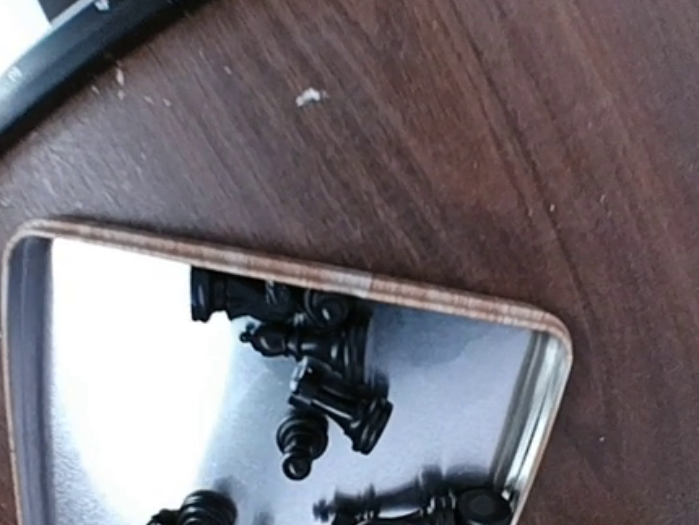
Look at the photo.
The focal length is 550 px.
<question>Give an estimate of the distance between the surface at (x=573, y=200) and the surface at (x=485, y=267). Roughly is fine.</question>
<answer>about 33mm</answer>
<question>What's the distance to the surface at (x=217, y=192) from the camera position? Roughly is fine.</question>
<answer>about 151mm</answer>
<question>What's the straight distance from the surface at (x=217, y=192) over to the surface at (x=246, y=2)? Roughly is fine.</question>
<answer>about 55mm</answer>
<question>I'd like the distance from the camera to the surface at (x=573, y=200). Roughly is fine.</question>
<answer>about 153mm</answer>
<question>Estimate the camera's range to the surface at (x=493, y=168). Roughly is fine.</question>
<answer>about 151mm</answer>
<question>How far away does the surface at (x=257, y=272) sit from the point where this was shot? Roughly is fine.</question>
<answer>about 140mm</answer>
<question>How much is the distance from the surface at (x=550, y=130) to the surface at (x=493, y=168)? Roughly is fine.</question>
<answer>about 21mm</answer>
